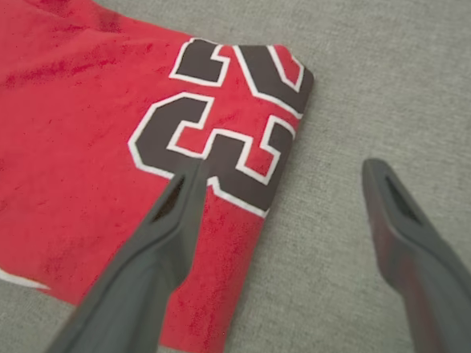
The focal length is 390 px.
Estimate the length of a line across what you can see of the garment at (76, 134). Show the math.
Physical span ≈ 15.5 cm
Opposite edges: (19, 283), (123, 16)
Span in the image = √((123 - 19)² + (283 - 16)²) = 287 px
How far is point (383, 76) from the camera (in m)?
0.21
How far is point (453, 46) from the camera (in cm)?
21.6
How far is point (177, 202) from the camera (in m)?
0.09
